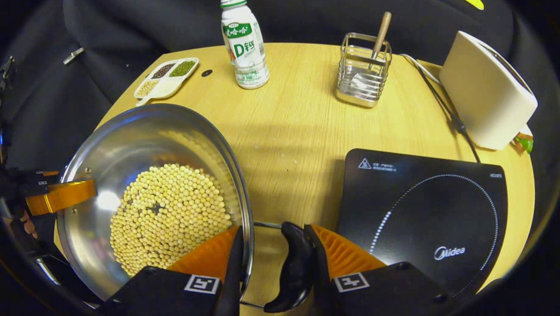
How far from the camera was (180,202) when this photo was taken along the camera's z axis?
7.36 inches

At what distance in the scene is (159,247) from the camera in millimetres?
159

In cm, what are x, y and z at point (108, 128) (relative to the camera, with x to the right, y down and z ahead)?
(-20.5, -3.4, 16.4)

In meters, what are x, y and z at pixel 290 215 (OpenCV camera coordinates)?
(0.012, 0.077, 0.225)

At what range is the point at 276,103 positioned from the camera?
326mm

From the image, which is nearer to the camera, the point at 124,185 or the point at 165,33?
the point at 124,185

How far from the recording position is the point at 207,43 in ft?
1.72

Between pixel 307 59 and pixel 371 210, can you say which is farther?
pixel 307 59

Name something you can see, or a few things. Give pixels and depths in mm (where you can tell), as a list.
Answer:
- worktop (297,132): 289 mm
- white appliance (486,89)
- wire holder (364,71)
- bottle (244,43): 254 mm
- induction cooktop (425,211): 155 mm
- divided dish (166,78): 382 mm

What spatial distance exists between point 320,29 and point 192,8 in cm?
41.0

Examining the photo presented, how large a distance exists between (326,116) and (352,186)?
157 millimetres

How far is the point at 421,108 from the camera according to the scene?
288 millimetres

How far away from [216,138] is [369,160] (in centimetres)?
15.6

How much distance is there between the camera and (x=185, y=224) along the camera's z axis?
0.573 feet

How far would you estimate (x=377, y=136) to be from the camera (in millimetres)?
270

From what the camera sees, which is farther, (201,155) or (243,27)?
(243,27)

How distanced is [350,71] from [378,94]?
0.07m

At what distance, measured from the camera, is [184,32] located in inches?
18.16
